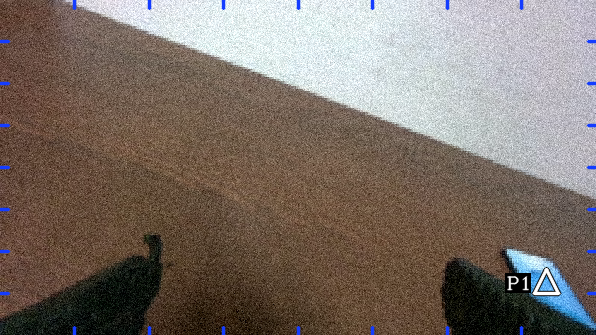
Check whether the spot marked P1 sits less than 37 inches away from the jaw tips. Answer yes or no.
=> Yes.
